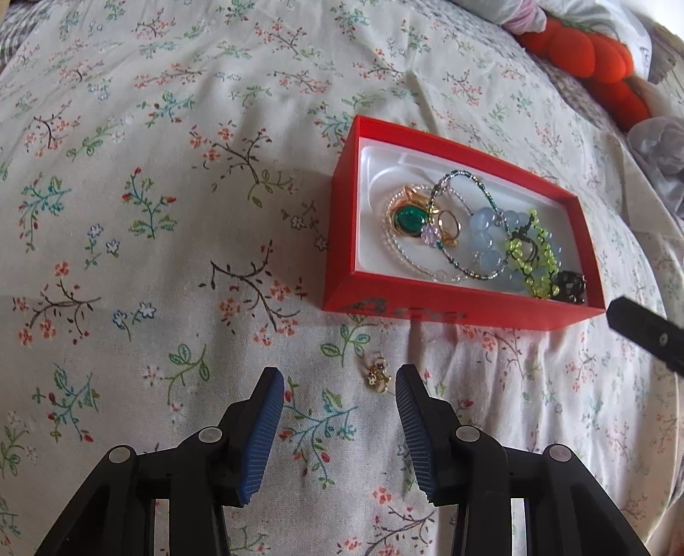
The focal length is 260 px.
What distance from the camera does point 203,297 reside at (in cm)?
14.4

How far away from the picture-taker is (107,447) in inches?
4.07

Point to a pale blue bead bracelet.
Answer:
(487, 239)

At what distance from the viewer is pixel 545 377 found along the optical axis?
0.187 m

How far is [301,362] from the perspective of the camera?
6.00 inches

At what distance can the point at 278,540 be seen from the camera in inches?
4.43

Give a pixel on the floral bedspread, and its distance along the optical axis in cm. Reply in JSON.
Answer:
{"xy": [170, 213], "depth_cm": 15.2}

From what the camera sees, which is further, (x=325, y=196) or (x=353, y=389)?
(x=325, y=196)

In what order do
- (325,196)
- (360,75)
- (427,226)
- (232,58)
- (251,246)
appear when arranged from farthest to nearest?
1. (360,75)
2. (232,58)
3. (325,196)
4. (251,246)
5. (427,226)

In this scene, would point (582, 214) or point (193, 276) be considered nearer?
point (193, 276)

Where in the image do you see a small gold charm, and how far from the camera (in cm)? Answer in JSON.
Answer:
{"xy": [378, 374], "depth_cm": 16.3}

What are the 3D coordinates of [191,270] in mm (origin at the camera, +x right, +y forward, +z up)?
(-77, 145, 9)

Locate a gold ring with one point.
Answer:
(449, 223)

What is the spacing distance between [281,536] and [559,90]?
0.805 m

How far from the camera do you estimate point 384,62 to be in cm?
27.4

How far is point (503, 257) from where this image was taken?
0.153 meters

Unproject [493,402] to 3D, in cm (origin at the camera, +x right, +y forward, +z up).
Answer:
(9.4, 17.0, -7.2)

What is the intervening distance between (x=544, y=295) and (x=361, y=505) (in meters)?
0.150

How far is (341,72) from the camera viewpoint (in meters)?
0.260

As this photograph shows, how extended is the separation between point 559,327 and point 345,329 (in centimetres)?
17.8

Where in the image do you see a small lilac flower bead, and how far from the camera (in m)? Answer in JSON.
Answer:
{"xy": [429, 235], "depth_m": 0.138}

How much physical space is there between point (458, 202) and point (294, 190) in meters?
0.099

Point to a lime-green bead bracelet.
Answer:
(536, 256)
